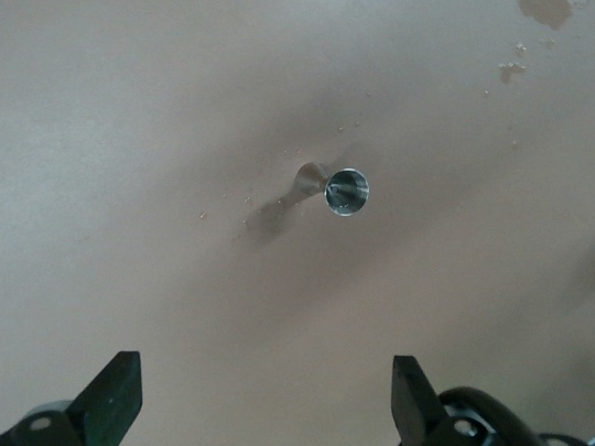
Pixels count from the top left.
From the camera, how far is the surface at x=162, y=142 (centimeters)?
48.4 centimeters
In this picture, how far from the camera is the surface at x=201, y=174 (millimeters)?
504 millimeters
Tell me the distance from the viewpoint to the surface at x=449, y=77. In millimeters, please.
571 millimeters
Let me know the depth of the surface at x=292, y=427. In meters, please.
0.616 meters
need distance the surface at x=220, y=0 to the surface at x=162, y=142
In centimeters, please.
17.2 centimeters
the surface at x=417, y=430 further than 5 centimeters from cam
yes
